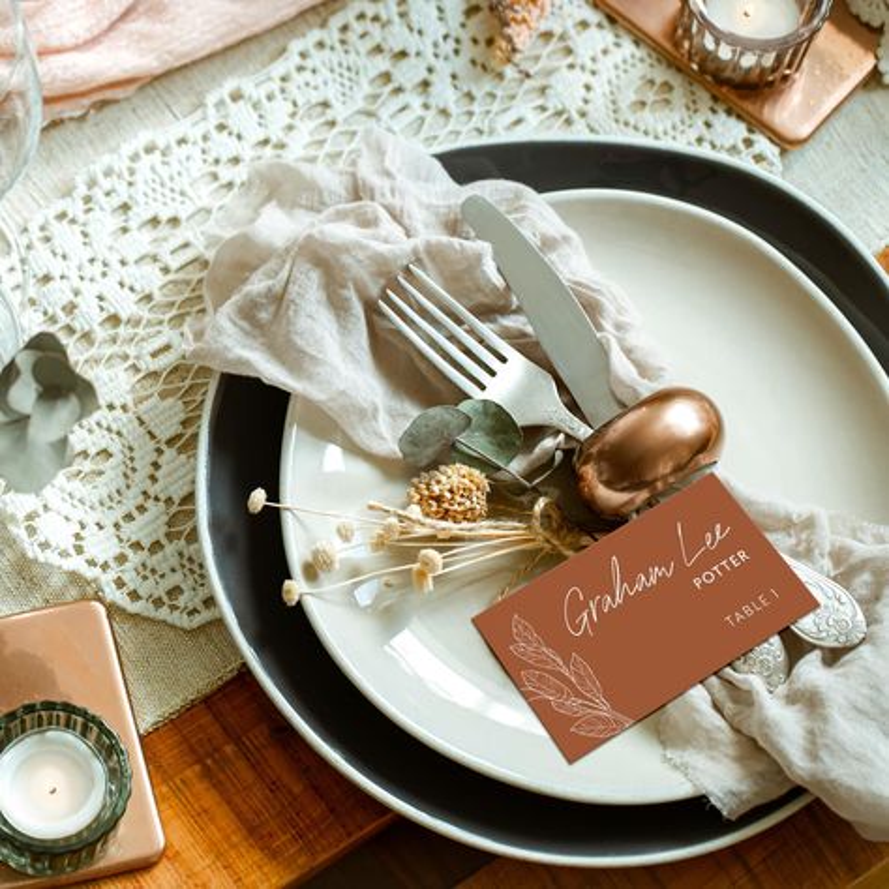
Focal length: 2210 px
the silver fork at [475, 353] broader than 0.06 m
No
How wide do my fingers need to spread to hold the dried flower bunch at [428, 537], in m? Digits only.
0.041
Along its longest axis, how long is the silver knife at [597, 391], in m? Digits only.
0.212
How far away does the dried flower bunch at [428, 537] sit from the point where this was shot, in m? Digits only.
0.784
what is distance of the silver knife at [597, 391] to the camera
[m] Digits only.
0.797
